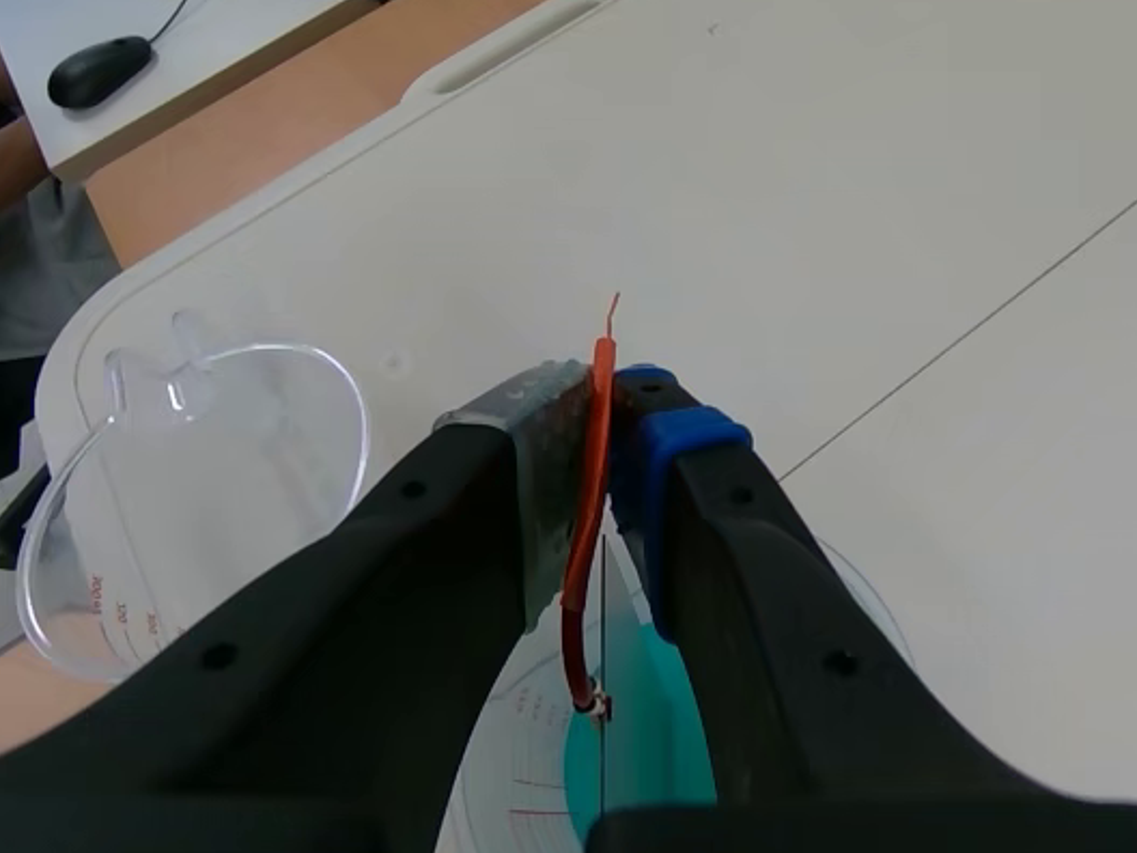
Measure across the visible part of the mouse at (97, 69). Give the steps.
Actual size ≈ 10.2 cm
Edges: (55, 102), (140, 37)
Size in pixels = √((140 − 55)² + (102 − 37)²) = 107 px
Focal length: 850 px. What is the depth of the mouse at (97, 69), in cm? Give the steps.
Depth = focal length × actual size ÷ size in pixels = 850 × 10.2 ÷ 107 = 81.0 cm
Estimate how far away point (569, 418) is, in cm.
11.8
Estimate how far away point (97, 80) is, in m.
0.804
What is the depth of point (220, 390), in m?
0.240
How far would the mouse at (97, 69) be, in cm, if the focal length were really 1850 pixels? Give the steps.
Depth = focal length × actual size ÷ size in pixels = 1850 × 10.2 ÷ 107 = 176.4 cm
